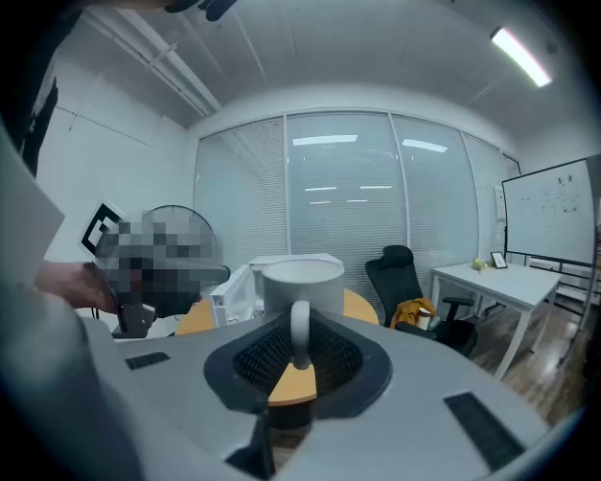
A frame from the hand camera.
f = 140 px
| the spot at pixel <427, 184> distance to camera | 1.10 metres. |
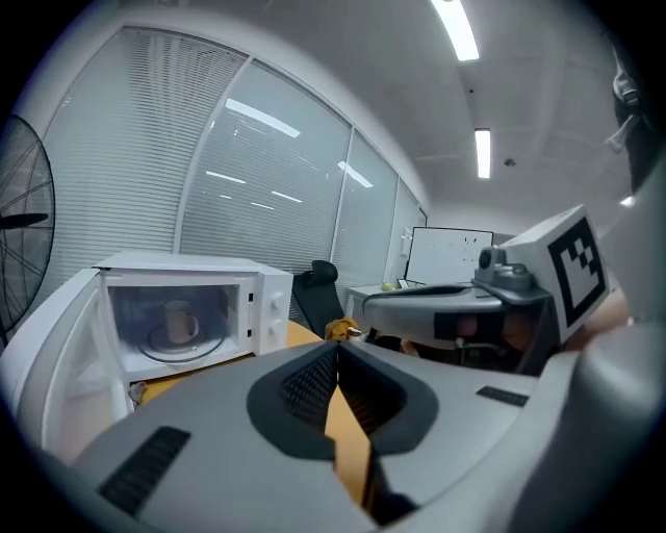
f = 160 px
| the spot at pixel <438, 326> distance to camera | 0.09 metres. |
